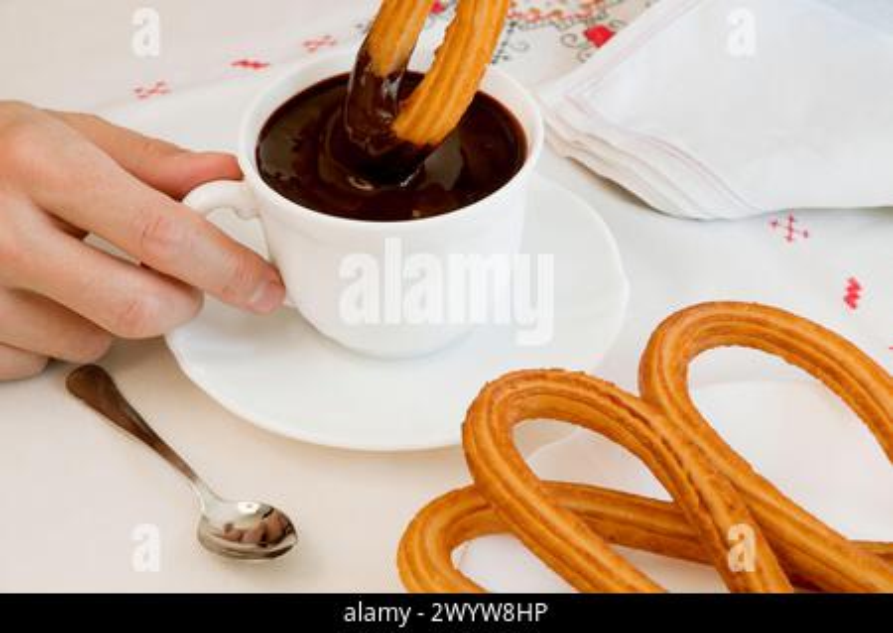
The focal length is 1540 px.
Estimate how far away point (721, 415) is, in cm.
46.5
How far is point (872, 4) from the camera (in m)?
0.610
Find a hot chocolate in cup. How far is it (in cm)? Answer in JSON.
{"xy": [383, 256], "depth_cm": 46.3}
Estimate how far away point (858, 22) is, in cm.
60.5
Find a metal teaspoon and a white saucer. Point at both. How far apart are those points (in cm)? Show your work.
Metal teaspoon: pixel (217, 510), depth ≈ 45.6 cm
White saucer: pixel (401, 389), depth ≈ 48.6 cm
Gap across the image ≈ 6.4 cm
Depth gap = 48.6 - 45.6 = 3.0 cm
Straight-line distance = √(gap across the image² + depth gap²) = √(6.4² + 3.0²) = 7.1 cm
